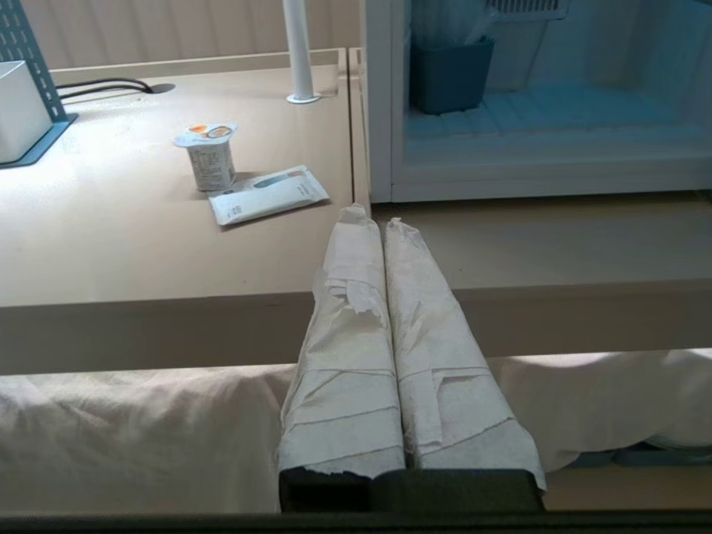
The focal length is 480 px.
Quick one: depth of pixel (x=270, y=294)?
Answer: about 412 millimeters
Pixel (x=445, y=149) or pixel (x=219, y=397), farther from camera?
Answer: pixel (x=219, y=397)
I need to know which is nearer the camera, pixel (x=403, y=153) or pixel (x=653, y=443).
Answer: pixel (x=403, y=153)
